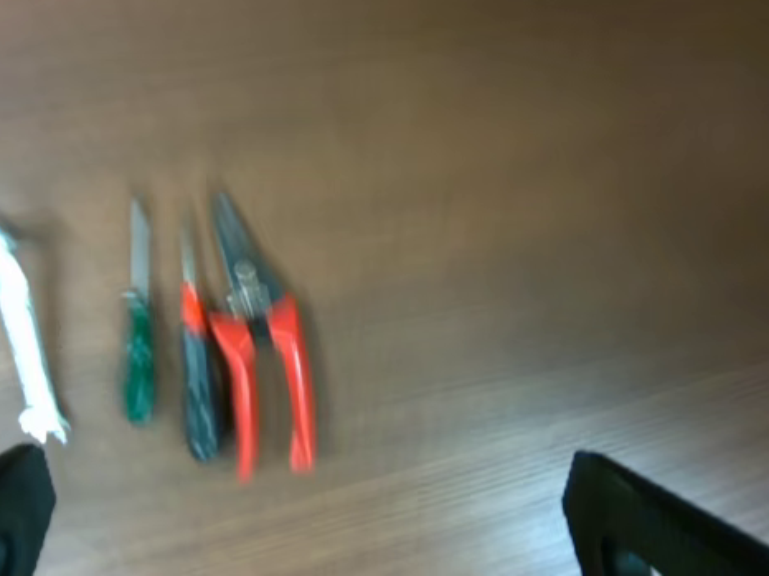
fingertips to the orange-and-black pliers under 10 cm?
No
